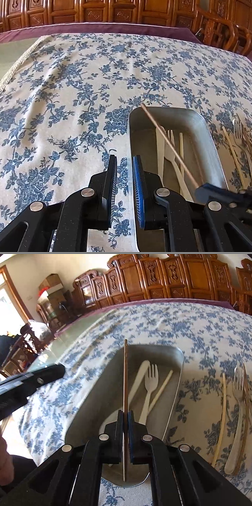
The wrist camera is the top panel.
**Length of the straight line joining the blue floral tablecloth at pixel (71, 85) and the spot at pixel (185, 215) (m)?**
About 0.354 m.

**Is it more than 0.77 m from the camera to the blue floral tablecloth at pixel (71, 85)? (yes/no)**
no

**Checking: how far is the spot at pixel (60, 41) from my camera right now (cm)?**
It's about 52.3 cm away.

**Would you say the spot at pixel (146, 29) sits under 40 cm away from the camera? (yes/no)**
no

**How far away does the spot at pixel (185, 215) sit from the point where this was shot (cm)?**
Close to 6.3 cm.

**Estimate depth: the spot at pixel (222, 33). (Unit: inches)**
That's 29.7 in.

